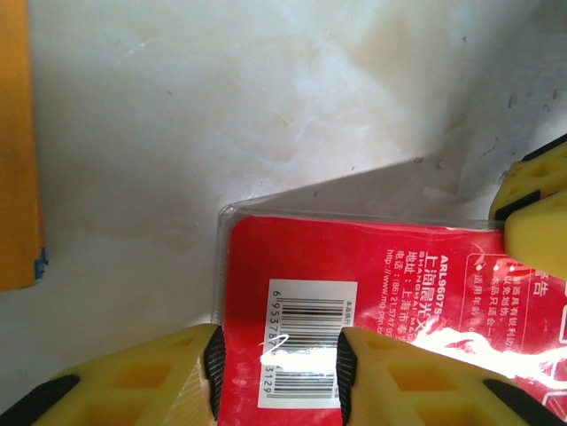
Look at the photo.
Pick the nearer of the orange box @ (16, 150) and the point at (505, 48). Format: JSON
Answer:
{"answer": "orange box @ (16, 150)"}
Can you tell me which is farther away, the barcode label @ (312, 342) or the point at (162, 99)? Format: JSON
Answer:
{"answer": "barcode label @ (312, 342)"}
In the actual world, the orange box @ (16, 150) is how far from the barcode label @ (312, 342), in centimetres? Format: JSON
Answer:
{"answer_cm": 8.7}
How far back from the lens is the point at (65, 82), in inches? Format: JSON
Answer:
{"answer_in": 2.6}
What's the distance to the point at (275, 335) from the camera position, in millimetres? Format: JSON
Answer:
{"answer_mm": 102}
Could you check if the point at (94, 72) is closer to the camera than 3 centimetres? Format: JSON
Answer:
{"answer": false}
